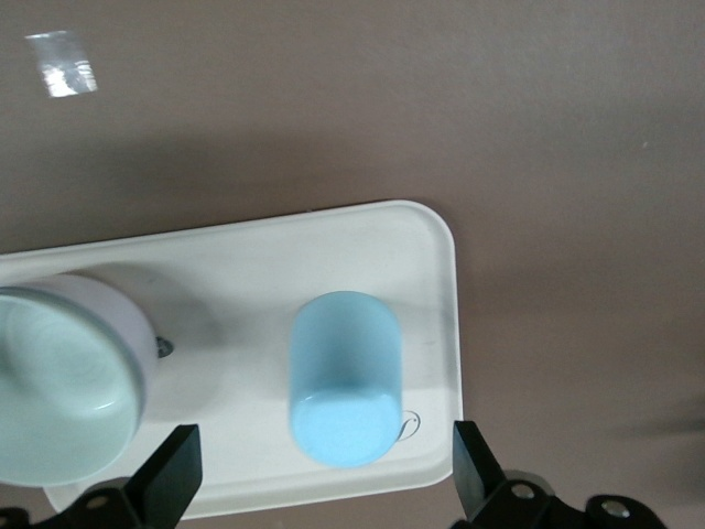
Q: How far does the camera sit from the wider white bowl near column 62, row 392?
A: It's 273 mm away.
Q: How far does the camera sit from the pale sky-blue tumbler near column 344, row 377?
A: It's 199 mm away.
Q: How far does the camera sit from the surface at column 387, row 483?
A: It's 324 mm away.
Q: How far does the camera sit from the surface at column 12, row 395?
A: It's 259 mm away.
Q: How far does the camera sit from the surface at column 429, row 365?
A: It's 294 mm away.
